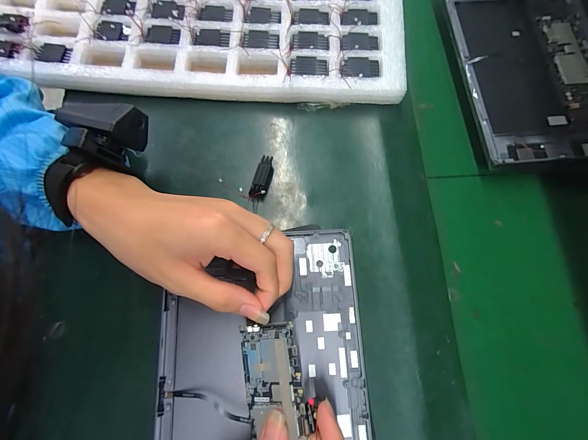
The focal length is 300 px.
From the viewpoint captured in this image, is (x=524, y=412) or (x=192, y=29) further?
(x=192, y=29)

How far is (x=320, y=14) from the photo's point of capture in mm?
337

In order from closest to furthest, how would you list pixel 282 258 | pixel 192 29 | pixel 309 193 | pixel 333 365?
pixel 282 258 → pixel 333 365 → pixel 309 193 → pixel 192 29

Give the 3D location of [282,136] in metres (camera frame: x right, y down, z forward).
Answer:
(-0.012, -0.090, 0.322)

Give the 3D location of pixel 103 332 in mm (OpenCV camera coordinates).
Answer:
(-178, 106, 278)

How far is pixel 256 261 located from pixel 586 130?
14.80 inches

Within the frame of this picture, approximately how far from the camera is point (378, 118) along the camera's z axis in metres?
0.326

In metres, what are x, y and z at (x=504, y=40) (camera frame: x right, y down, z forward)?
(0.240, -0.205, 0.338)

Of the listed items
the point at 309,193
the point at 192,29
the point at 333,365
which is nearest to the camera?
the point at 333,365

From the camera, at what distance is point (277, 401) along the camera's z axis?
0.696ft

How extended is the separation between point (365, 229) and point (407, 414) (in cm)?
16.5

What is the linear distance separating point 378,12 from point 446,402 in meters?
0.401

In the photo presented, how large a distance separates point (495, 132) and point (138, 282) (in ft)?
1.274

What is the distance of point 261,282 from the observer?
21.1 centimetres

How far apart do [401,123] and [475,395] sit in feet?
0.884

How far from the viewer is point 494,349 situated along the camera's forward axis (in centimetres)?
28.1

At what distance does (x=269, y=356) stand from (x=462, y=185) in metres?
0.258

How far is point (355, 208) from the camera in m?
0.297

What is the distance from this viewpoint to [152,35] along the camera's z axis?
0.345 meters

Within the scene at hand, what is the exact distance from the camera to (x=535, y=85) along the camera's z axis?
1.070 feet

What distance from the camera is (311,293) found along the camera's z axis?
0.850 feet

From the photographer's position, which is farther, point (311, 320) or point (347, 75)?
point (347, 75)

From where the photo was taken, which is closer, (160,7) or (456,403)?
(456,403)
